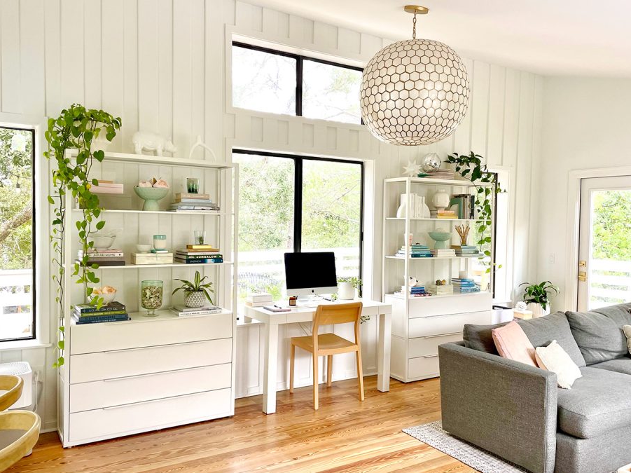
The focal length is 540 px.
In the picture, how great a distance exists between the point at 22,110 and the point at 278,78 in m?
1.94

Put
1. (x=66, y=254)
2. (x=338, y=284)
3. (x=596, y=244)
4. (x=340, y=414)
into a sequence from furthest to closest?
(x=596, y=244), (x=338, y=284), (x=340, y=414), (x=66, y=254)

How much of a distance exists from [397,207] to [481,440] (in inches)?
90.7

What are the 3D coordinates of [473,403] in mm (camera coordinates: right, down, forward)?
(963, 1016, 3319)

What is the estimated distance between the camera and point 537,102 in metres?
5.98

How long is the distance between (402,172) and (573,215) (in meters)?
2.02

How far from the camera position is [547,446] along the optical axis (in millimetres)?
2904

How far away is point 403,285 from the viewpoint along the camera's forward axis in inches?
196

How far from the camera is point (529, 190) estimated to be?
5.98m

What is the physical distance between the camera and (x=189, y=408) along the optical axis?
360 cm

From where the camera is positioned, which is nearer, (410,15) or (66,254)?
(66,254)

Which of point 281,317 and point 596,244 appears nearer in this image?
point 281,317

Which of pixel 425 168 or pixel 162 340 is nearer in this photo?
pixel 162 340

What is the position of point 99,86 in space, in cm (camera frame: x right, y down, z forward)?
(-144, -100, 360)

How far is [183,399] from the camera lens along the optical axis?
358cm

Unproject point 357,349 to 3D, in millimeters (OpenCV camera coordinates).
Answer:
(323, 869, 4182)

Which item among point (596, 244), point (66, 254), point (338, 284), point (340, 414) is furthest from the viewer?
point (596, 244)

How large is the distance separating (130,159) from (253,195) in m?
1.14

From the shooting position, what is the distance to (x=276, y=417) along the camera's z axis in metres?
3.85

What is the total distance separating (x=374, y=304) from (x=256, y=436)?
1.49m

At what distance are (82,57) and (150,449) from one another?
8.28ft

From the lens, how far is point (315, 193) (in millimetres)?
4693

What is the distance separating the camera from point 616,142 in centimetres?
535
